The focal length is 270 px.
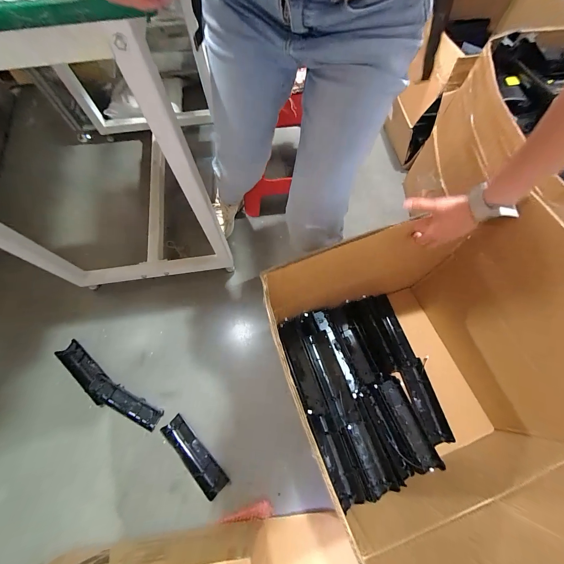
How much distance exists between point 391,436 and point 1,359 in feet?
5.067

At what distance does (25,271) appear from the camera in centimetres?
125.0

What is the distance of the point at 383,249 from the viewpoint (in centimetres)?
99.4

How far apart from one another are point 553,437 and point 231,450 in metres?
0.838

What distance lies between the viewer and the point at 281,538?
70.9 centimetres

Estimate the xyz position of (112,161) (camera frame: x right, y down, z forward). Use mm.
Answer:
(-849, -606, 1344)

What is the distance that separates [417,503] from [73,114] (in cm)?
197.7

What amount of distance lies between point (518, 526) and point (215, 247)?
2.925 ft

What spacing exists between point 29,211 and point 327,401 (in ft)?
5.321

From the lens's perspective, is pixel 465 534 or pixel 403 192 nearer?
pixel 465 534

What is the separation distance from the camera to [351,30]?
373 millimetres

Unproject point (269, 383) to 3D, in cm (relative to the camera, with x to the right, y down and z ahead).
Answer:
(-4.4, 35.8, 94.5)

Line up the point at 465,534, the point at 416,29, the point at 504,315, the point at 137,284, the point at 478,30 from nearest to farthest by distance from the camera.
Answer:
the point at 416,29 < the point at 465,534 < the point at 504,315 < the point at 137,284 < the point at 478,30

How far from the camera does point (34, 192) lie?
1.358 m

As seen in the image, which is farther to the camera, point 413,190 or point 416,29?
point 413,190

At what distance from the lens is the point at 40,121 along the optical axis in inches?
56.26

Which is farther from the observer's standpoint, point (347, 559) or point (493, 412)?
point (493, 412)

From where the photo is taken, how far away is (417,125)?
3.364 feet

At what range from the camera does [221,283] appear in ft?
3.363

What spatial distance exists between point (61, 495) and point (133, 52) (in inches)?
47.02

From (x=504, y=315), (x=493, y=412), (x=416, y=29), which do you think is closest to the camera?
(x=416, y=29)

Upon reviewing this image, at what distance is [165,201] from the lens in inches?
44.31

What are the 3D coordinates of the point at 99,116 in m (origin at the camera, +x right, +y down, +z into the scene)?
(-0.789, -0.716, 1.161)
